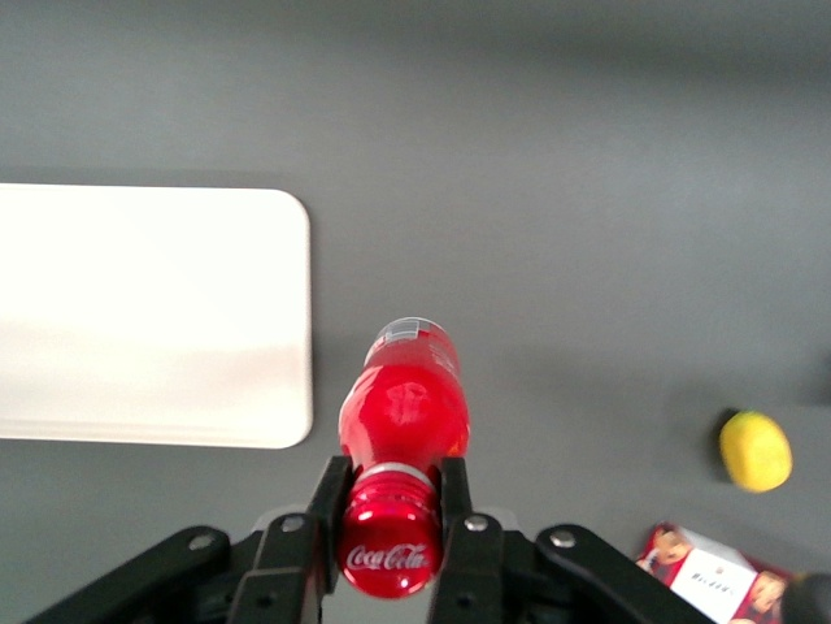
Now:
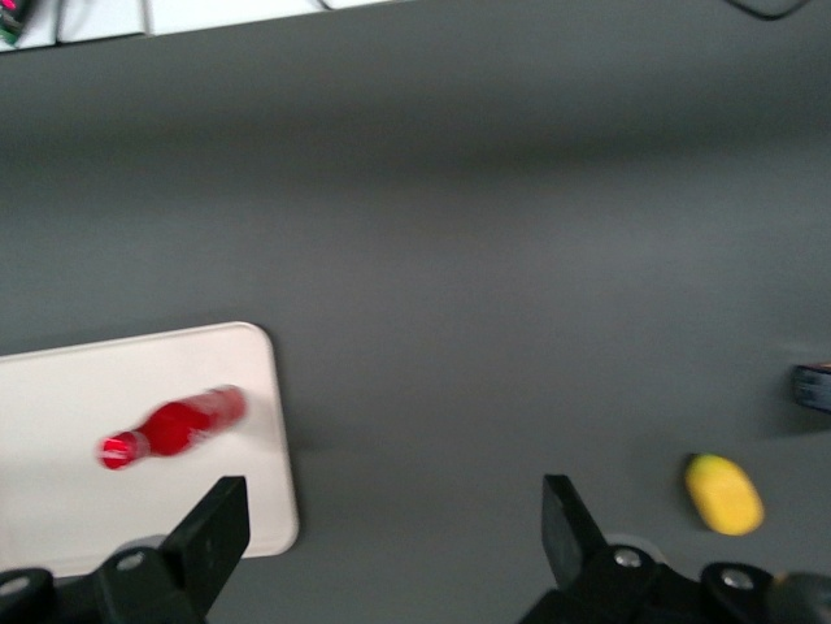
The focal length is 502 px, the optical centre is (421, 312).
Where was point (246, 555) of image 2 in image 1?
[251, 445]
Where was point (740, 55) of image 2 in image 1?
out of view
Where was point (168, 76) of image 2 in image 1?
out of view
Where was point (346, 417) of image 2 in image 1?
[377, 315]
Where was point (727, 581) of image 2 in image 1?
on the gripper
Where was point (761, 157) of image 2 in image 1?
out of view
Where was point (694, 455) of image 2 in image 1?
[737, 410]
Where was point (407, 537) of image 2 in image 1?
hidden
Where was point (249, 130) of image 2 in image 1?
out of view
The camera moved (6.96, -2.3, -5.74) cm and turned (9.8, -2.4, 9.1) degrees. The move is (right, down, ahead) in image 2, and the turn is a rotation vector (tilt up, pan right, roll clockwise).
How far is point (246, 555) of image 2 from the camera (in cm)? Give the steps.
In image 1: (251, 445)
Lens distortion: small
Corrected for the turn = (251, 445) rotated by (-9.8, 2.4, -9.1) degrees = (295, 565)
Disparity in x = 295 − 246 = 49 px
Pixels from centre = 295 − 421 = -126 px
Depth = (focal length × move right − pixels from centre × move ahead) ÷ disparity = (502 × 6.96 − (-126) × (-5.74)) ÷ 49 = (3493.92 − 723.24) ÷ 49 = 2770.68 ÷ 49 = 56.5 cm
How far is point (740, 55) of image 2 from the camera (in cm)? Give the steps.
In image 1: out of view, so can't triangulate
Estimated depth ≈ 52.6 cm
